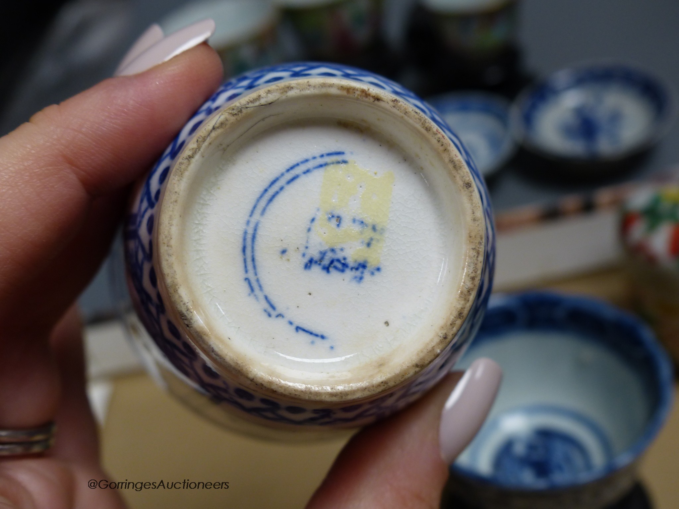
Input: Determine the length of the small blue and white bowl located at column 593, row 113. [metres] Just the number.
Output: 0.084
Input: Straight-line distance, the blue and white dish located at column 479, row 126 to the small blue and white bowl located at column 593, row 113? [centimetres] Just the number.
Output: 6.1
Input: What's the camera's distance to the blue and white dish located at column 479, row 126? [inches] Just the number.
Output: 20.0
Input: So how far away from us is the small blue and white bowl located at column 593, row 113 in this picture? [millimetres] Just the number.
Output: 508
